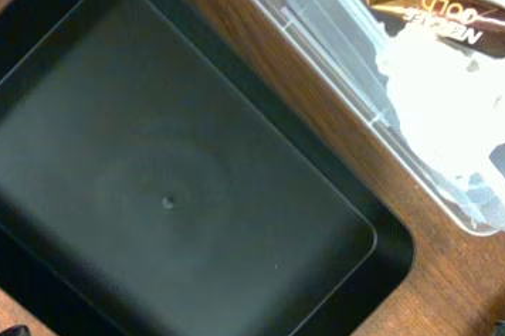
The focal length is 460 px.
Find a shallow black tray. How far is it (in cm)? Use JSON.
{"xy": [98, 156], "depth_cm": 29.1}
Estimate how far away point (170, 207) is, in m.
0.300
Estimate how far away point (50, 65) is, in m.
0.282
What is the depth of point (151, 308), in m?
0.306
